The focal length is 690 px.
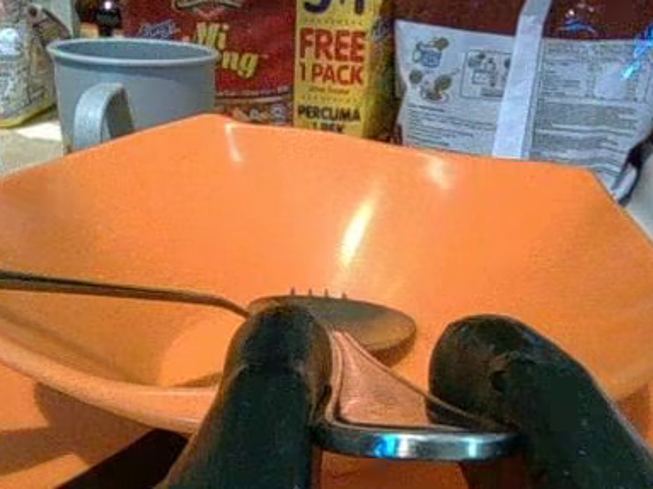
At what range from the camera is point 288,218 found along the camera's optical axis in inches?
10.06

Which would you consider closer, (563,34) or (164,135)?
(164,135)

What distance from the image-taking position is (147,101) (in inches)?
12.67

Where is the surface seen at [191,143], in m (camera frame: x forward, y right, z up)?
(0.259, -0.050, 0.037)

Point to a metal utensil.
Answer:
(375, 416)

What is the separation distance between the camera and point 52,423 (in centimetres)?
18.5

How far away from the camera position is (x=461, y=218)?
244 mm

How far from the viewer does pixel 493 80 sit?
0.39m

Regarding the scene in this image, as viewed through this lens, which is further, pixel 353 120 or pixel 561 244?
pixel 353 120

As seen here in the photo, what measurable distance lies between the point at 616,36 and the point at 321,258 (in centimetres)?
22.5

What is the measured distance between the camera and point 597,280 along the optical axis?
18.4cm

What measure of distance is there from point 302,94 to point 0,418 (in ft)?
0.98

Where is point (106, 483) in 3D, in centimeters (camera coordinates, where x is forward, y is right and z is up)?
(16.5, -5.4, -5.9)

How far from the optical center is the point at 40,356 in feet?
0.38

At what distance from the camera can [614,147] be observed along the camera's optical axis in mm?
381

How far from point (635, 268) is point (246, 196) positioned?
5.41 inches

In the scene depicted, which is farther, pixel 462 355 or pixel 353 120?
pixel 353 120

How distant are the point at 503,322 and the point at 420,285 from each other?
0.14 meters
